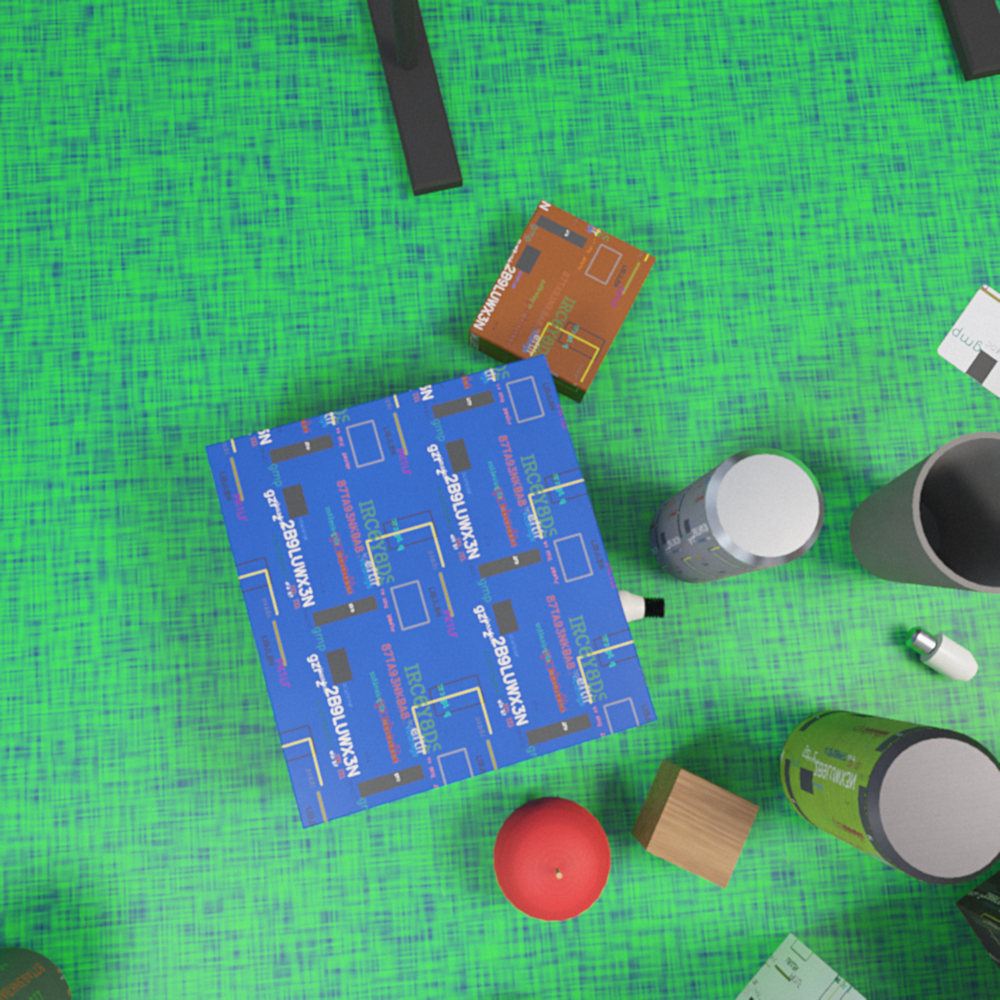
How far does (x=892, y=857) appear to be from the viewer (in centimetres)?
41.1

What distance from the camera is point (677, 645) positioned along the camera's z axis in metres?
0.54

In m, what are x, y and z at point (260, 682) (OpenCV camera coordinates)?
(-0.132, 0.101, 0.527)

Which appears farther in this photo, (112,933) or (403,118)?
(403,118)

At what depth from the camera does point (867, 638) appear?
0.54 meters

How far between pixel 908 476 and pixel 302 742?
31.9 centimetres

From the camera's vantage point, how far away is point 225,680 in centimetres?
52.6

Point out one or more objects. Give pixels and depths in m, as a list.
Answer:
- cup (945,520): 0.544 m
- box (427,589): 0.453 m

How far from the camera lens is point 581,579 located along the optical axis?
457 millimetres

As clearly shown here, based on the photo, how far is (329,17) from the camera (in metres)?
0.59

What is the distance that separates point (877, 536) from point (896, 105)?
28.3cm

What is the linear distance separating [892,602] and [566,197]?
12.01 inches

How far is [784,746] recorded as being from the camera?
0.53m

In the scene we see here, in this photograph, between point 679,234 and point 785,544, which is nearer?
point 785,544

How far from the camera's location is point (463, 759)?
1.451ft

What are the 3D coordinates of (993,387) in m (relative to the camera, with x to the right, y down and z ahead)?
(0.294, -0.067, 0.569)

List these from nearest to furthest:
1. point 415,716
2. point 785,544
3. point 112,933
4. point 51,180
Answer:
point 785,544
point 415,716
point 112,933
point 51,180

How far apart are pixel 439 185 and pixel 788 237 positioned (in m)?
0.21
